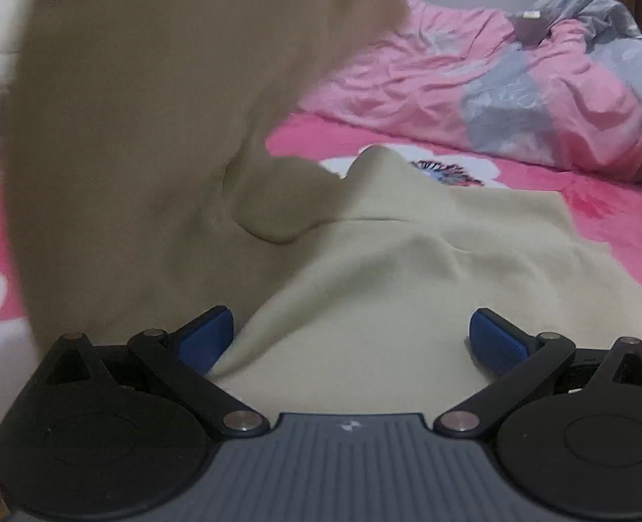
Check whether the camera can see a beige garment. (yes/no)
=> Yes
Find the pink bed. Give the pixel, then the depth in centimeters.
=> (x=641, y=229), 30.5 cm
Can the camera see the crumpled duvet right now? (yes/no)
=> Yes
